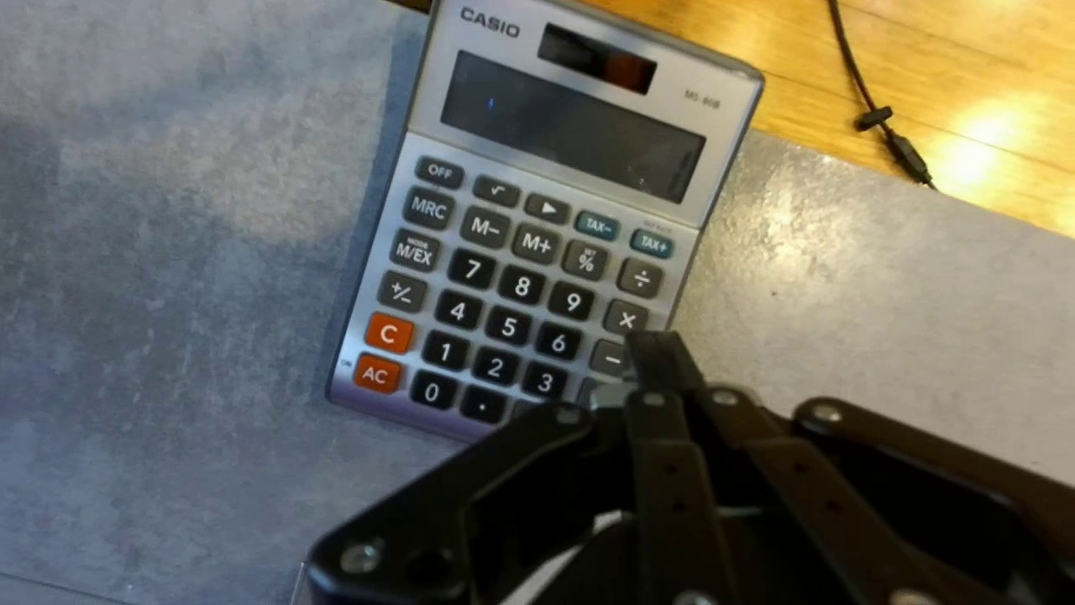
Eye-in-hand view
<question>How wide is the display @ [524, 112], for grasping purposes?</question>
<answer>Roughly 2.2 centimeters.</answer>
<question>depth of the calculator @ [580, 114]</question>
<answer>It's 19.6 centimeters away.</answer>
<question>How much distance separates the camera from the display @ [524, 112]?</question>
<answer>Somewhere near 19.5 centimeters.</answer>
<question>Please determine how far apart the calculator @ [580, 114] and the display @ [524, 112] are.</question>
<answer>Just about 1.8 centimeters.</answer>
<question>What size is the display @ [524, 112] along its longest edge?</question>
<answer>It comes to about 8.2 centimeters.</answer>
